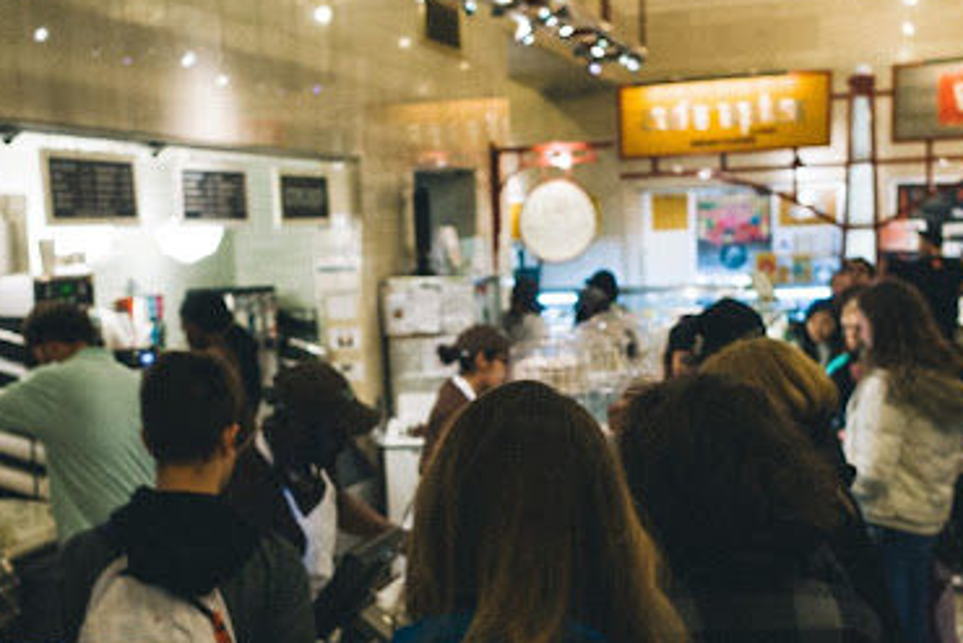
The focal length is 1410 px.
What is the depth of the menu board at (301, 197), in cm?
813.3
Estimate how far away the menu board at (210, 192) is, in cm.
789.1
